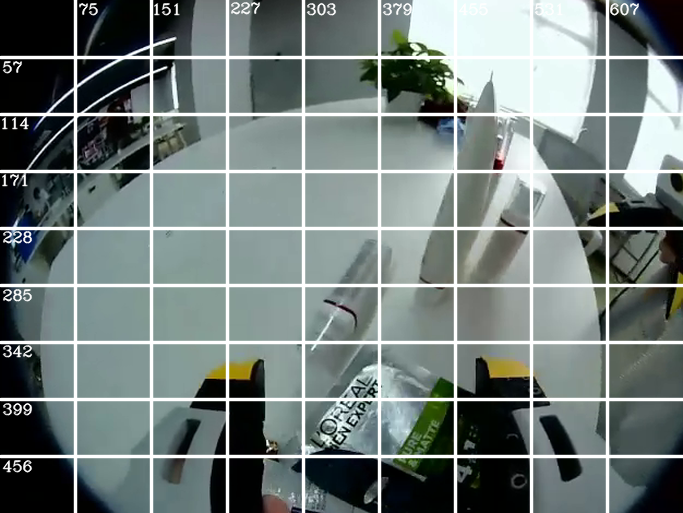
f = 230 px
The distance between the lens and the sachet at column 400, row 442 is eleven centimetres.
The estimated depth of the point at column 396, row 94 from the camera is sixty-three centimetres.
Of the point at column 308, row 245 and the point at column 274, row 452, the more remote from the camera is the point at column 308, row 245.
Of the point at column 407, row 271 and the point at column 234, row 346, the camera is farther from the point at column 407, row 271.
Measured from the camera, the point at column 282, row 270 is twenty-three centimetres away.
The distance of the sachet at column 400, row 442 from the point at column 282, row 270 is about nineteen centimetres.
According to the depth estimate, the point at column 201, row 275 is twenty-three centimetres from the camera.
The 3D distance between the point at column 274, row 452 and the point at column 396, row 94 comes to eighty-eight centimetres.
